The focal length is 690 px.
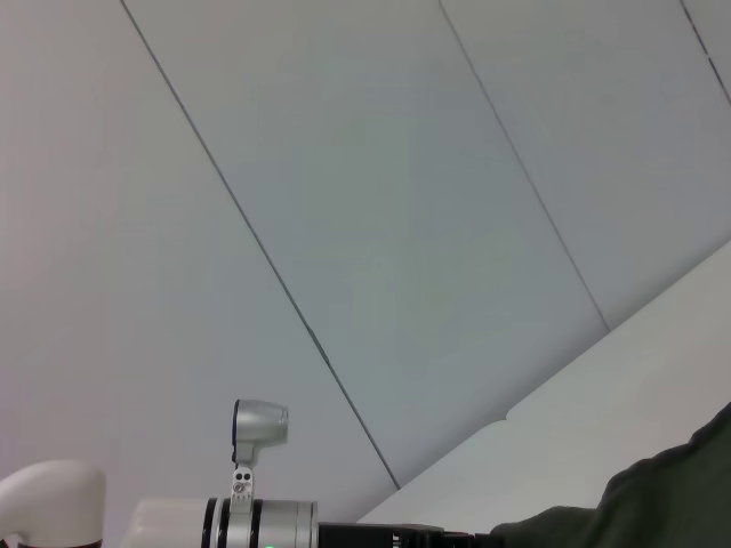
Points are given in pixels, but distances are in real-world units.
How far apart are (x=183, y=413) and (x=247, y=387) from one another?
0.079 meters

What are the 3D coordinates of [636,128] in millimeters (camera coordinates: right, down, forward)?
(400, -225, 1054)

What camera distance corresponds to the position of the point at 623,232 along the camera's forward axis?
1038mm

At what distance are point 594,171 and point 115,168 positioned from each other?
0.662 m

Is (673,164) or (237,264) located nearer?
(237,264)

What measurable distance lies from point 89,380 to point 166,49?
0.398 metres

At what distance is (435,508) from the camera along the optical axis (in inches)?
29.85

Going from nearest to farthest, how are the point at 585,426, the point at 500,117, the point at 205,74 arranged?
the point at 585,426
the point at 205,74
the point at 500,117

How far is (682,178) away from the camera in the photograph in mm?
1078

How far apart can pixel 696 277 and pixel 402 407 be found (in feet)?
1.553

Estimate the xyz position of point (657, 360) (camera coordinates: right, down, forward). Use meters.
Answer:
(0.334, 0.098, 0.818)

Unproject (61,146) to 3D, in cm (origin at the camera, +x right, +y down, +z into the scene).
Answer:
(-35.1, -14.8, 79.1)

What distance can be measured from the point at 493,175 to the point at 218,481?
0.542 m

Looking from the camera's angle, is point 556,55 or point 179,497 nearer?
point 179,497

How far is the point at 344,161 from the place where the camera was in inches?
35.41

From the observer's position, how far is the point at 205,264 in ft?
2.740

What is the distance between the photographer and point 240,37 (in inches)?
33.91

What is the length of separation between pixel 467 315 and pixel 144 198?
1.452 ft

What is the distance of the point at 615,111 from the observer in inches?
41.02

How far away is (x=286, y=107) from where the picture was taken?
877mm

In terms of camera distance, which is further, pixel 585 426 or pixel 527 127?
pixel 527 127

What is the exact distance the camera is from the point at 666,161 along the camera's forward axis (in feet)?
3.507

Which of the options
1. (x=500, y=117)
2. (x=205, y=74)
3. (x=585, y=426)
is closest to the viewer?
(x=585, y=426)
